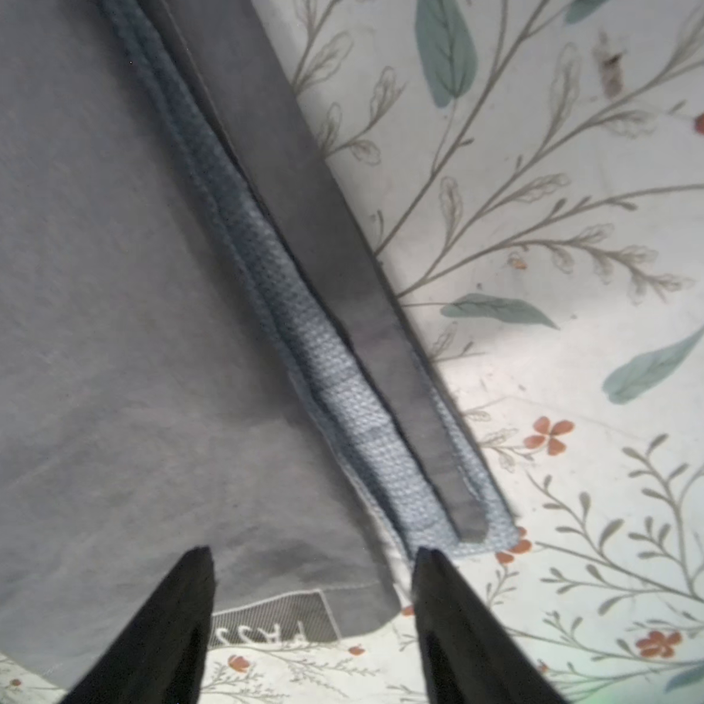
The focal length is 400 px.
you need to point at the grey cloth near (39, 419) - up or down in your camera picture?
up
How much does the wrist need to advance for the fingertips to be even with the grey cloth near (39, 419)?
41 mm
How far must I translate sideways so my jaws align with the grey cloth near (39, 419)?
92 mm left
